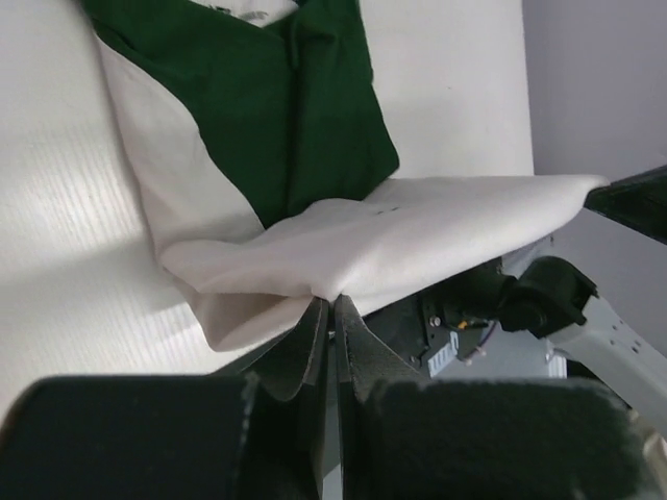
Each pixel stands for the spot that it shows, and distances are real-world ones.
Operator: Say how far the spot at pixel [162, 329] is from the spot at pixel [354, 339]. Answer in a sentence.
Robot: The 3D distance between the spot at pixel [162, 329] and the spot at pixel [354, 339] comes to 23.5 centimetres.
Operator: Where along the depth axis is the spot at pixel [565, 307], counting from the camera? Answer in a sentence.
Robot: The estimated depth of the spot at pixel [565, 307] from the camera is 42.5 centimetres.
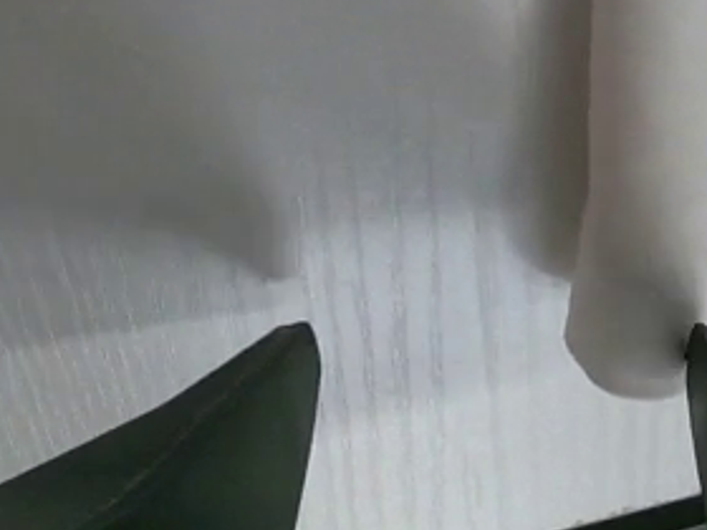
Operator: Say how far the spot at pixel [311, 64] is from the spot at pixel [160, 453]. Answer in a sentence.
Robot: The 3D distance between the spot at pixel [311, 64] and the spot at pixel [160, 453] comes to 5.7 centimetres.
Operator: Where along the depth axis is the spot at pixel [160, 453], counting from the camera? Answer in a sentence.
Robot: The estimated depth of the spot at pixel [160, 453] from the camera is 9.9 centimetres.
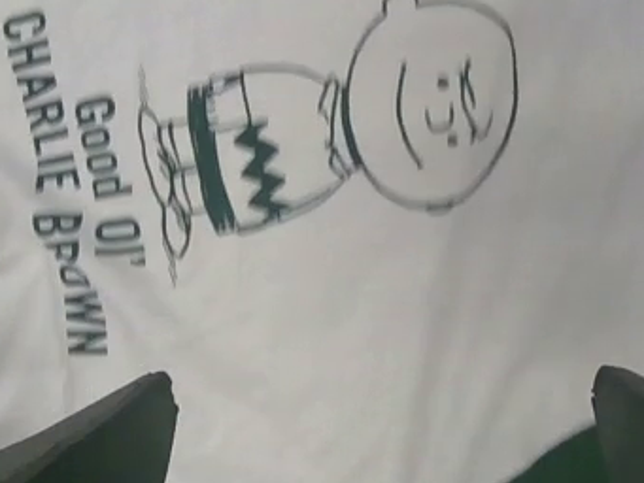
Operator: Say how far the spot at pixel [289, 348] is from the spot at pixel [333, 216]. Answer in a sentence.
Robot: The 3D distance between the spot at pixel [289, 348] and the spot at pixel [333, 216] comes to 7.8 centimetres.
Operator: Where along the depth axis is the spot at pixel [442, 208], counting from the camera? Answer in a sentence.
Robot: The estimated depth of the spot at pixel [442, 208] from the camera is 36.1 centimetres.
